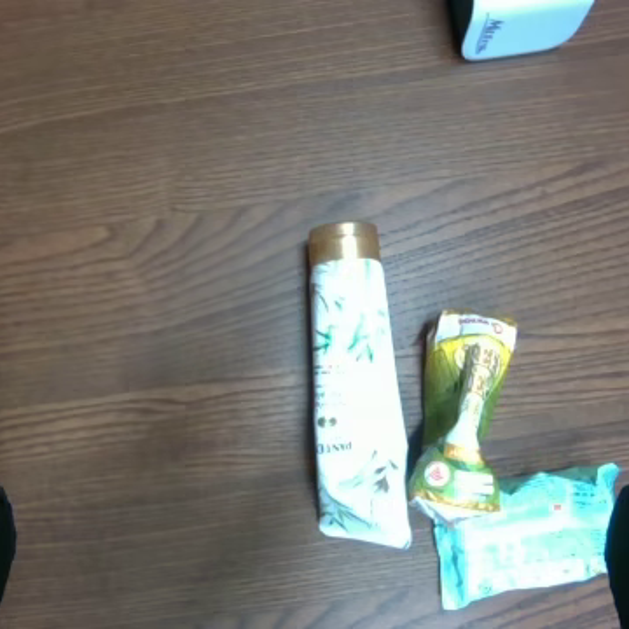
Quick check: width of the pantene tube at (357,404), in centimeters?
Just about 5.2 centimeters.
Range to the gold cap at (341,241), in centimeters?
I'd say 37.6 centimeters.
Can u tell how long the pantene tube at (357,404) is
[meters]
0.203 meters.
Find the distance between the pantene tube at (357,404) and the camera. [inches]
14.2 inches from the camera.
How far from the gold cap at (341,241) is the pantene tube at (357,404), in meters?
About 0.106 meters, straight-line.
